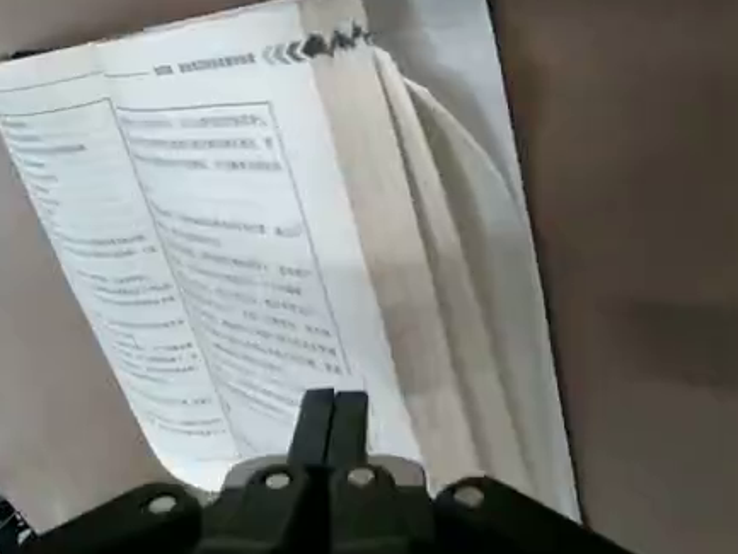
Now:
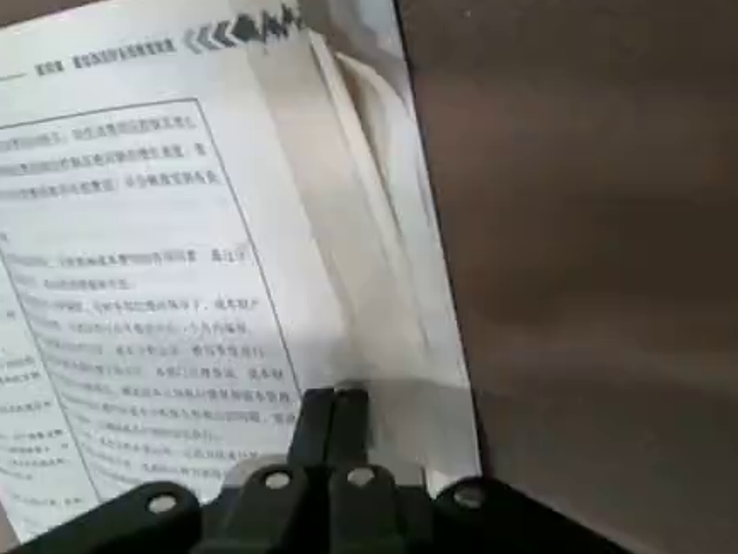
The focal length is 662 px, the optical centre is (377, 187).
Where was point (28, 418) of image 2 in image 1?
[164, 333]
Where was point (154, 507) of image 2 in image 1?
on the gripper
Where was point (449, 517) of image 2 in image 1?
on the gripper
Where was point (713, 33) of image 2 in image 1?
[704, 31]
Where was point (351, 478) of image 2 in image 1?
on the gripper
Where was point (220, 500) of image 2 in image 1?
on the gripper
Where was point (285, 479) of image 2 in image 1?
on the gripper
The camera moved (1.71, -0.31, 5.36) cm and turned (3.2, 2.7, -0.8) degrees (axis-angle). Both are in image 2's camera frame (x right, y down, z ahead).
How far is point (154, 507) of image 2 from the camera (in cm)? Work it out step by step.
In image 1: it moves with the camera, so can't triangulate
Depth by eye ≈ 10.2 cm
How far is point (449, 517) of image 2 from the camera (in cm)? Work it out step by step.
In image 1: it moves with the camera, so can't triangulate
Depth by eye ≈ 10.0 cm
